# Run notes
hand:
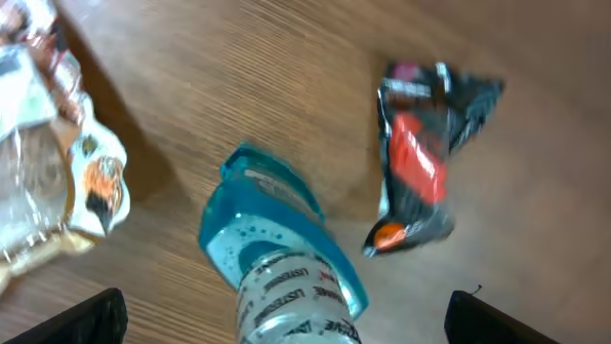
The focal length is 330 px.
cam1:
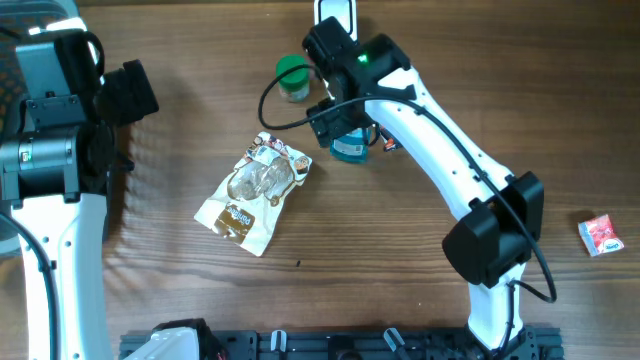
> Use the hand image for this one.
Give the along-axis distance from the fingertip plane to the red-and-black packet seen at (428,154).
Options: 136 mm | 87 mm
136 mm
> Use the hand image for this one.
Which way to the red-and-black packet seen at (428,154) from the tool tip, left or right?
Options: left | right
right
